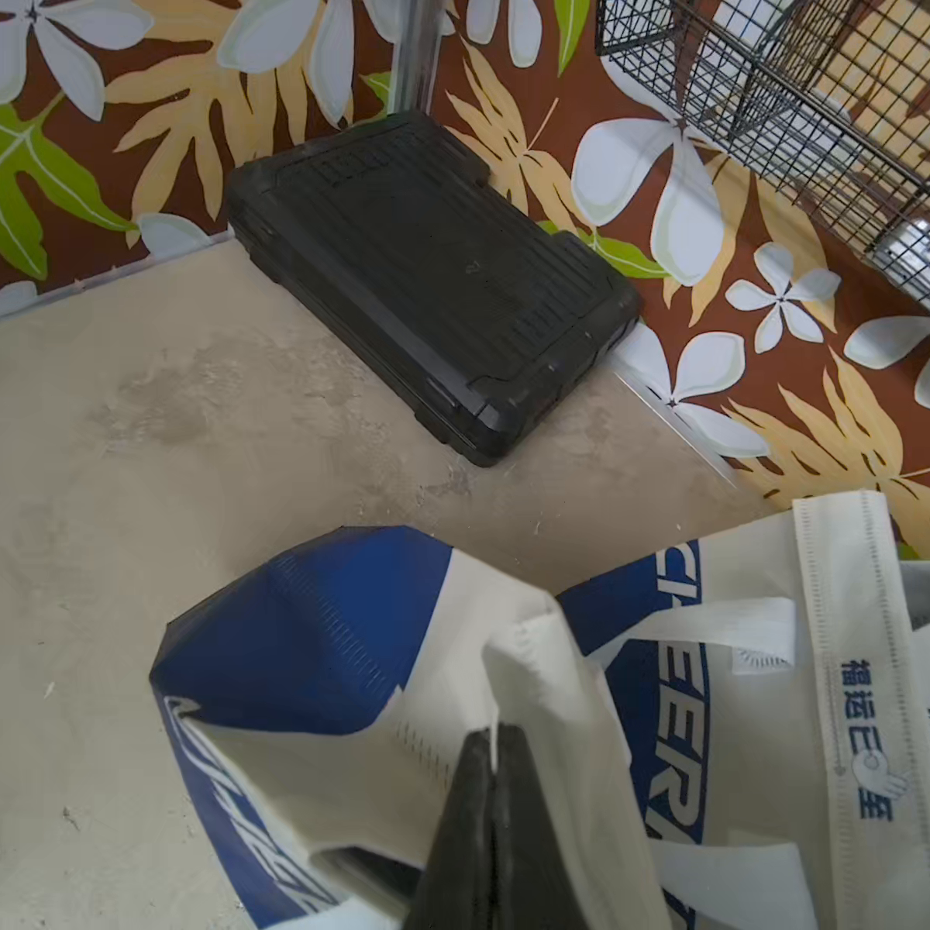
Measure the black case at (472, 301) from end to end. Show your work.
Real span ≈ 36.0 cm
Edges: (306, 142), (567, 392)
Apparent span = √((567 − 306)² + (392 − 142)²) = 361 px
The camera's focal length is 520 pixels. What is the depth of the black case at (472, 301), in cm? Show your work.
Distance = focal length × real span / apparent span = 520 × 36.0 / 361 = 51.9 cm
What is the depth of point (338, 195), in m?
0.512
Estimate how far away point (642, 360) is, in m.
0.633
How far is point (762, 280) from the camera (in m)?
0.499
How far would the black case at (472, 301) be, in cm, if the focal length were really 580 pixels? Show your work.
Distance = focal length × real span / apparent span = 580 × 36.0 / 361 = 57.8 cm
